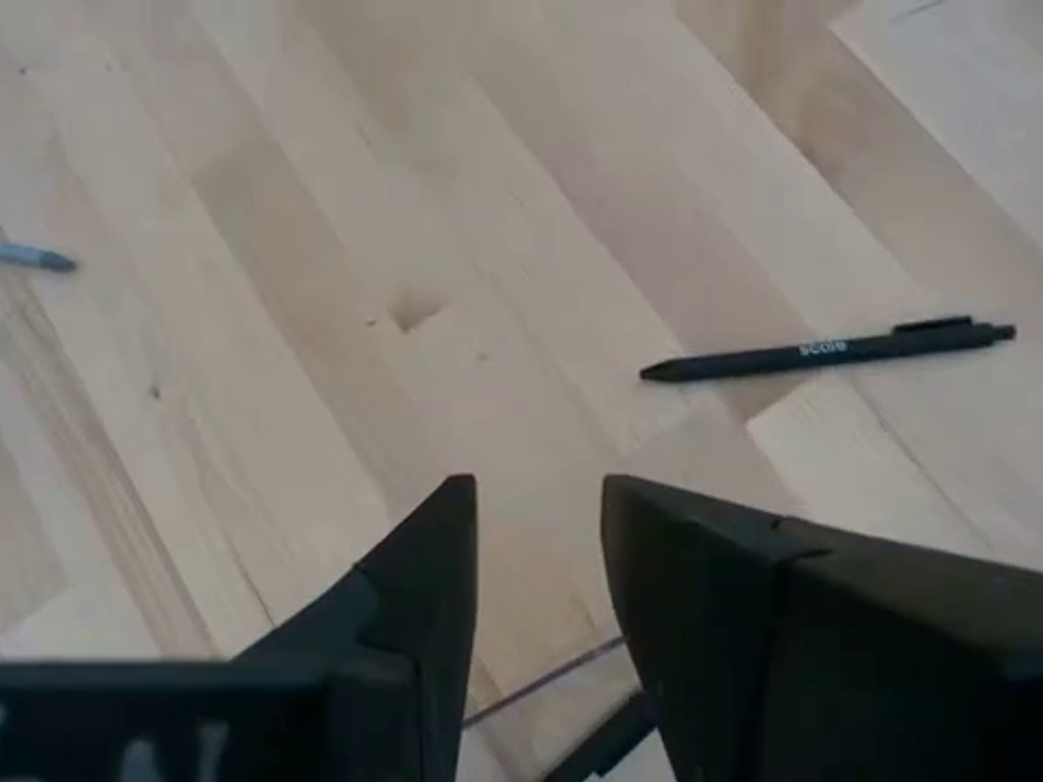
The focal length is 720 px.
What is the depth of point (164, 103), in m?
0.36
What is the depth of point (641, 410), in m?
0.30
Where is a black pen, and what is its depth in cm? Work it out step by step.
Position in the image: (956, 334)
Edges: (640, 373), (1014, 326)
Size in the image = sqrt((1014 - 640)^2 + (373 - 326)^2) = 377 px
Real size ≈ 14.6 cm
Depth = focal length * real size / size in the image = 720 * 14.6 / 377 = 27.9 cm
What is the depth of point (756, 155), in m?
0.31
